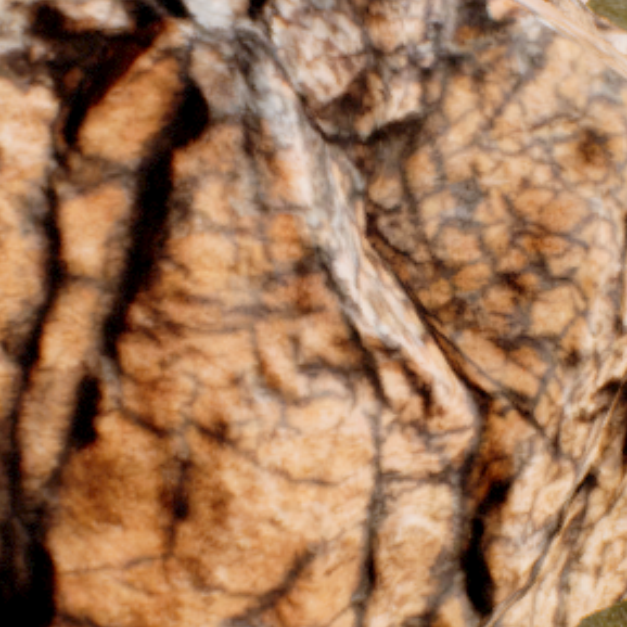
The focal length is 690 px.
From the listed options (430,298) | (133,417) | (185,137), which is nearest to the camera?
(185,137)

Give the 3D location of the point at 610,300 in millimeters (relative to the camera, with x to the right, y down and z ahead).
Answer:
(3218, -143, 7054)

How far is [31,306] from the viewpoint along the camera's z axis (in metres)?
6.68

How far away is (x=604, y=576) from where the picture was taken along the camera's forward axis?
8733 millimetres

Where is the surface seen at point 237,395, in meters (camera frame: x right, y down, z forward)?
(-0.62, 0.72, 6.45)

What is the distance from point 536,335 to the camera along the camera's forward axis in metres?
6.86

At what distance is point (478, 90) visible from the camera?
7.35m

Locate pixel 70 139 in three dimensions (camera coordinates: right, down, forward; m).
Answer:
(-2.07, -1.55, 6.64)

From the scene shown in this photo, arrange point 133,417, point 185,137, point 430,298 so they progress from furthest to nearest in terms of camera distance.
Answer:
point 430,298 → point 133,417 → point 185,137

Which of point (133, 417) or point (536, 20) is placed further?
point (536, 20)

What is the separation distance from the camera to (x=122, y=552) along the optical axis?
22.2ft

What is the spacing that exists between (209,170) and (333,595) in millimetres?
4084

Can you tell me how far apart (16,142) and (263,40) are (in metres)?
2.34

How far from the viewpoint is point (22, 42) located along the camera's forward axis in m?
6.66

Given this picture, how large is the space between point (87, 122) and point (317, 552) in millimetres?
4385

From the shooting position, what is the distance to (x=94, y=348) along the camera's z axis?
665 centimetres

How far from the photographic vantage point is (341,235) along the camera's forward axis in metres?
6.60

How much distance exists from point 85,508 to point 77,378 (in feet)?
3.89

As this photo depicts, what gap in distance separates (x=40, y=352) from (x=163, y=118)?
2.32m

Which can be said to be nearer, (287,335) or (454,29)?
(287,335)

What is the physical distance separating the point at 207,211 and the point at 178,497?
2561 mm

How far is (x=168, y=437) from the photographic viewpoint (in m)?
6.55

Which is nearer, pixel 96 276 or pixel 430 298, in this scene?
pixel 96 276
